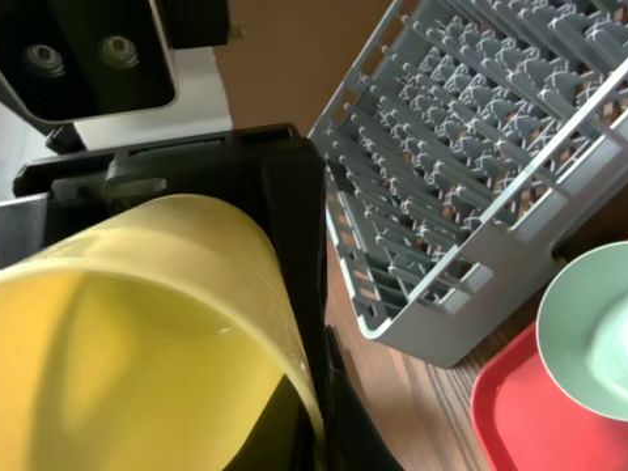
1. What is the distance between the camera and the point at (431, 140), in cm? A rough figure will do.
57
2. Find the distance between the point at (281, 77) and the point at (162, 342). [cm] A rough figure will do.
72
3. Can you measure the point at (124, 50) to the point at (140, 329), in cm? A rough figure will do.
8
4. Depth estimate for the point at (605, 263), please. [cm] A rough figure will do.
31
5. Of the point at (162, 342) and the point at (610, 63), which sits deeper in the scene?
point at (610, 63)
